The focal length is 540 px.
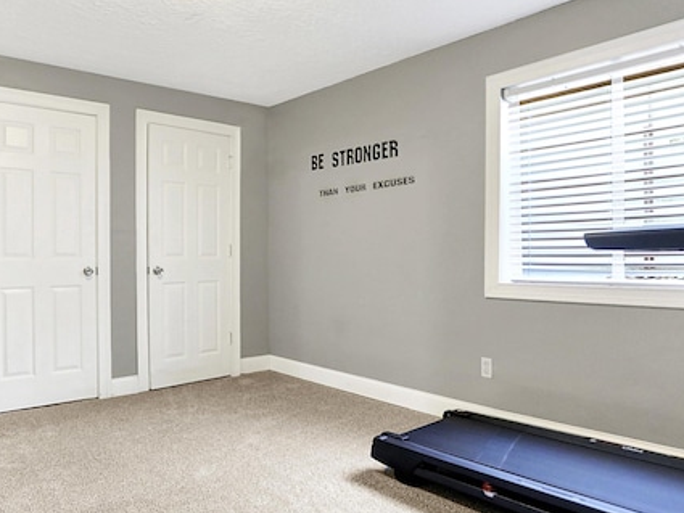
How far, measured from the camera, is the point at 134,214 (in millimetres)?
4174

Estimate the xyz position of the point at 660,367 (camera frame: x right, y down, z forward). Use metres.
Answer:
(1.53, 0.54, 2.88)

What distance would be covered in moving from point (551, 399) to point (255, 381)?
236 cm

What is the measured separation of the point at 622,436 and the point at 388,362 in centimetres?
154

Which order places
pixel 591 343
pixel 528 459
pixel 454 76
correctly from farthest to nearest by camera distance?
pixel 454 76 → pixel 591 343 → pixel 528 459

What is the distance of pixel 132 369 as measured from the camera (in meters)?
4.18

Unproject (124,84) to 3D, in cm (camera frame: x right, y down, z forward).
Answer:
(-173, -137, 410)

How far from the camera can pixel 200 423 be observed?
11.4ft

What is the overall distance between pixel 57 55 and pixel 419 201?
8.98 feet

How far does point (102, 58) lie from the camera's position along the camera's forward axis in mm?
3638

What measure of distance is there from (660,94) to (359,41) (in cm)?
171

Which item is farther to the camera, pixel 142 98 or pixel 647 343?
pixel 142 98

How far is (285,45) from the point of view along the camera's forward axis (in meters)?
3.57

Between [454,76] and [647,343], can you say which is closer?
[647,343]

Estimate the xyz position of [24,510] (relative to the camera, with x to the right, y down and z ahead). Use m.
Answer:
(-1.37, 1.10, 2.22)

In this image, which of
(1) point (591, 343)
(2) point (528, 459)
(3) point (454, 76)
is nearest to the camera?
(2) point (528, 459)

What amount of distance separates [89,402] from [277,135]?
2798 millimetres

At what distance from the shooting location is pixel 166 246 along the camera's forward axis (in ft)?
14.4

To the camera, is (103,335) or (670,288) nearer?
(670,288)

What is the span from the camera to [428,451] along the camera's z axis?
2624mm

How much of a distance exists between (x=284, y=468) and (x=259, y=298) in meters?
2.41

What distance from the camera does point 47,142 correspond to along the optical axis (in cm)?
371

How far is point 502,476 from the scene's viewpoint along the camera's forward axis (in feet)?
7.77
